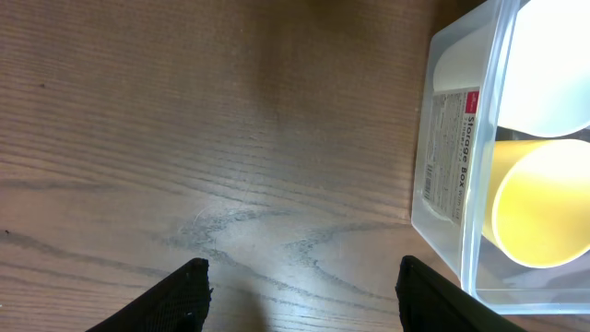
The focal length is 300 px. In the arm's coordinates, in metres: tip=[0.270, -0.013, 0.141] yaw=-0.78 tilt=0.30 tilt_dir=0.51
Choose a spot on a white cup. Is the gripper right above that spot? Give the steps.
White cup: at (546, 95)
Where the gripper would land: (279, 176)
Error right in the image ≈ 0.149 m
Error up in the image ≈ 0.063 m
Image right, in the arm's axes = (cos(yaw), sin(yaw)) = (cos(-0.78), sin(-0.78)) = (0.711, -0.703)
Image up, in the arm's axes = (-sin(yaw), cos(yaw)) = (0.703, 0.711)
Move = error right × image right + error up × image up = 0.149 × (0.711, -0.703) + 0.063 × (0.703, 0.711) = (0.150, -0.060) m
Target = tip + move = (0.270, -0.013) + (0.150, -0.060) = (0.420, -0.073) m
Length of the move = √(0.150² + (-0.060)²) = 0.162 m
Lined up (within 0.02 m)? 0.162 ≥ 0.02, so no
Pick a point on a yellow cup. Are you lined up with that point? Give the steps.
Yellow cup: at (537, 208)
Where the gripper would land: (279, 176)
Error right in the image ≈ 0.171 m
Error up in the image ≈ -0.009 m
Image right, in the arm's axes = (cos(yaw), sin(yaw)) = (cos(-0.78), sin(-0.78)) = (0.711, -0.703)
Image up, in the arm's axes = (-sin(yaw), cos(yaw)) = (0.703, 0.711)
Move = error right × image right + error up × image up = 0.171 × (0.711, -0.703) + (-0.009) × (0.703, 0.711) = (0.115, -0.127) m
Target = tip + move = (0.270, -0.013) + (0.115, -0.127) = (0.385, -0.140) m
Length of the move = √(0.115² + (-0.127)²) = 0.171 m
Lined up (within 0.02 m)? 0.171 ≥ 0.02, so no
